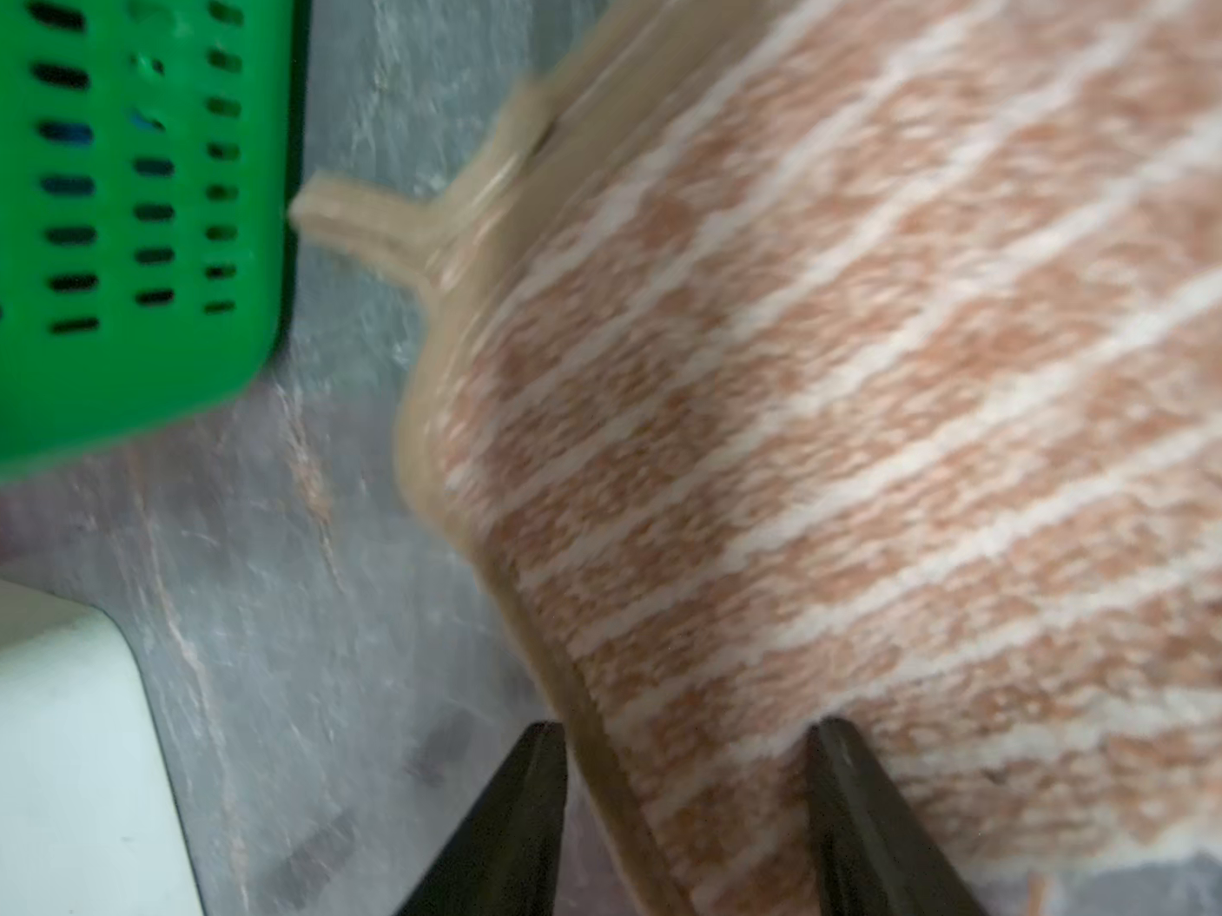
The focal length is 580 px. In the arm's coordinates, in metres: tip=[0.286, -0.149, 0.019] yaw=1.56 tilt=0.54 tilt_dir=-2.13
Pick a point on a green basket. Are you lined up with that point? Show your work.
Green basket: at (77, 35)
Where the gripper would land: (709, 716)
Error right in the image ≈ -0.086 m
Error up in the image ≈ 0.104 m
Image right, in the arm's axes = (cos(yaw), sin(yaw)) = (cos(1.56), sin(1.56)) = (0.011, 1.000)
Image up, in the arm's axes = (-sin(yaw), cos(yaw)) = (-1.000, 0.011)
Move = error right × image right + error up × image up = -0.086 × (0.011, 1.000) + 0.104 × (-1.000, 0.011) = (-0.105, -0.085) m
Target = tip + move = (0.286, -0.149) + (-0.105, -0.085) = (0.181, -0.234) m
Length of the move = √((-0.105)² + (-0.085)²) = 0.135 m
Lined up (within 0.02 m)? 0.135 ≥ 0.02, so no
